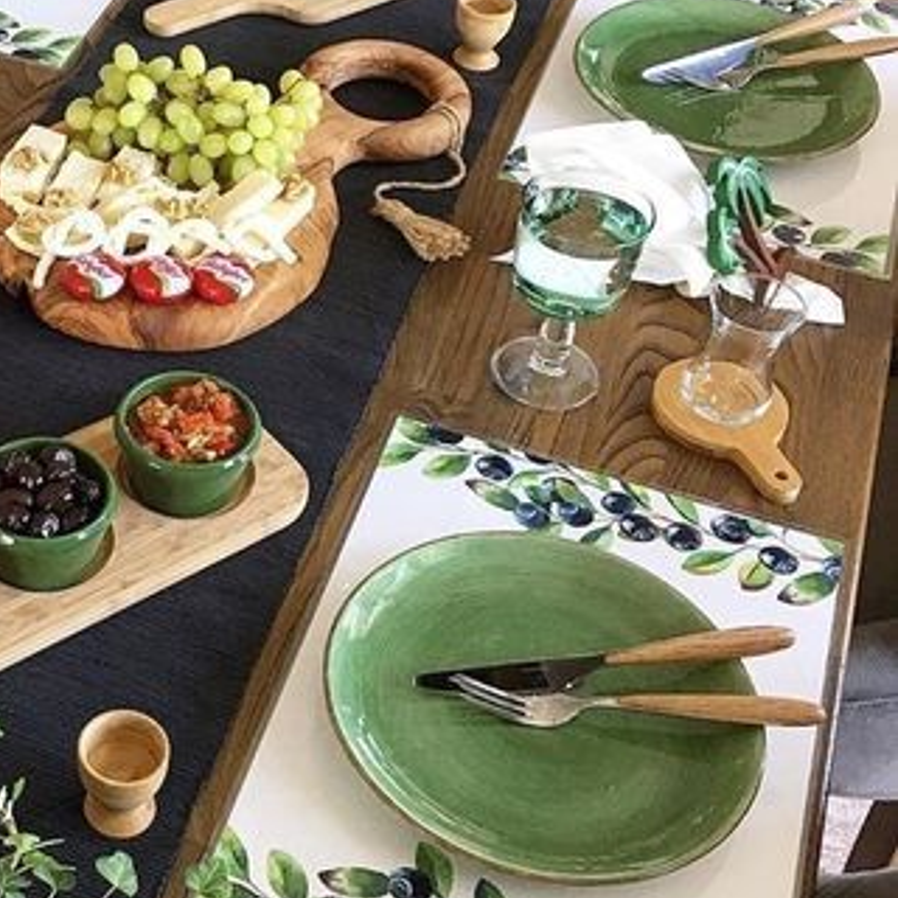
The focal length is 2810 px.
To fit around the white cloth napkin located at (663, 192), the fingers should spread 0.15 m.
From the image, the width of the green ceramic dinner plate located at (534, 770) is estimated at 0.26 m.
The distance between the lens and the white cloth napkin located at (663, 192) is 2.02 m.
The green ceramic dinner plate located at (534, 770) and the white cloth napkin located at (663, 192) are 0.55 m apart.
